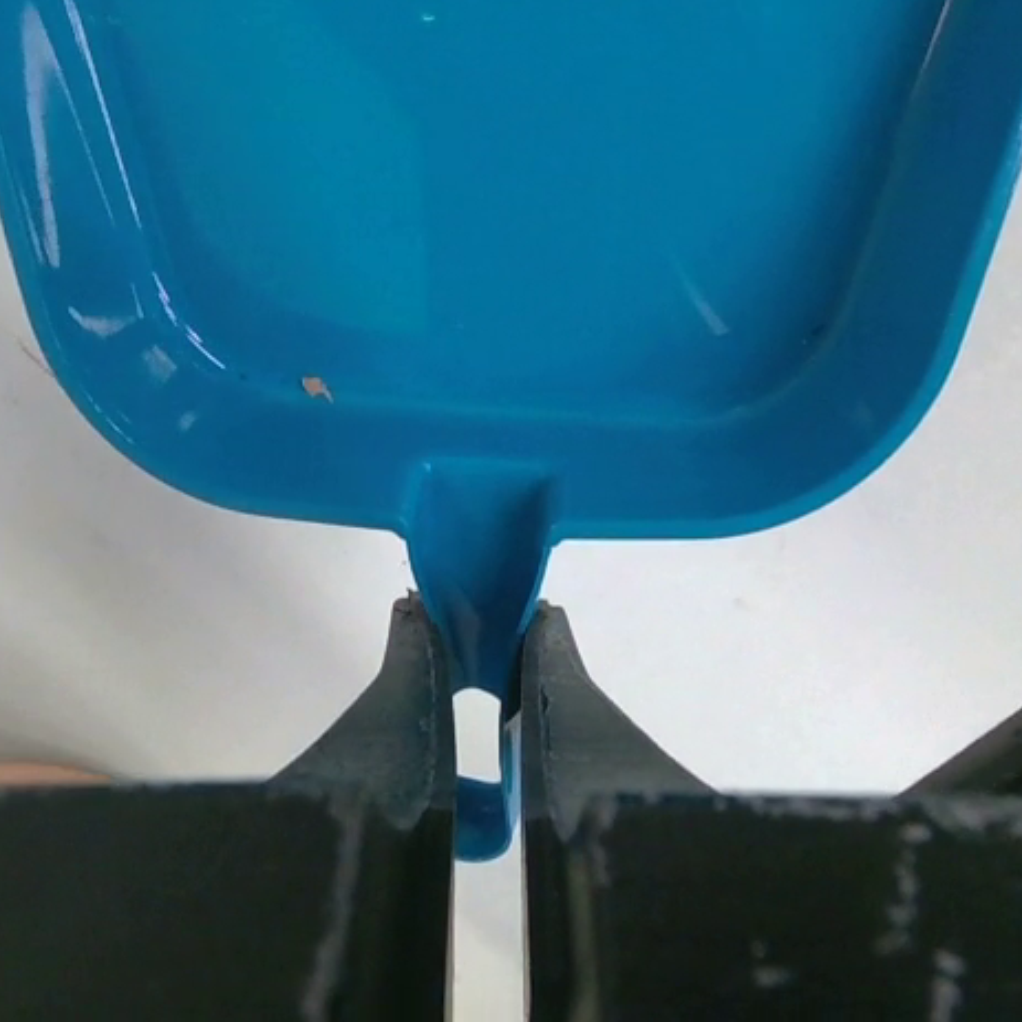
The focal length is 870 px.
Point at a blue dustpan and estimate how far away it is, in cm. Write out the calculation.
Location: (522, 228)
Edge pixels: (34, 328), (965, 328)
Apparent span = 965 - 34 = 931 px
True span ≈ 12.0 cm
Distance from the camera = focal length × true span / apparent span = 870 × 12.0 / 931 = 11.2 cm
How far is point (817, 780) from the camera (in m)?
0.310
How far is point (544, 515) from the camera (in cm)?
12.2
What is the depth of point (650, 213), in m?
0.120
